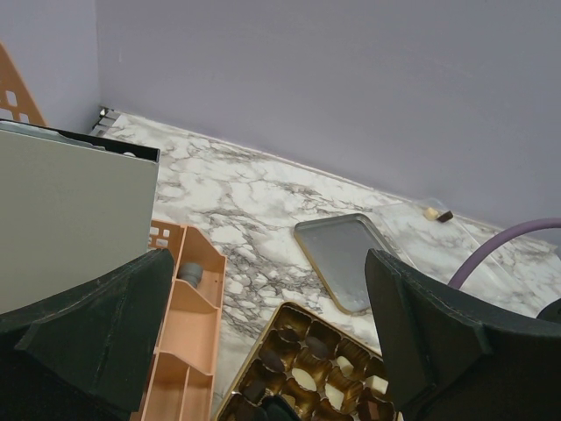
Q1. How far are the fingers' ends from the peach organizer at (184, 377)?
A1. The fingertips are 0.266 metres from the peach organizer at (184, 377).

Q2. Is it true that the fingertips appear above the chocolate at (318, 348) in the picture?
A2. Yes.

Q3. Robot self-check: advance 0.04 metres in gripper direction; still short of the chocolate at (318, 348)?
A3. yes

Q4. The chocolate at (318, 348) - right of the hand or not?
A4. yes

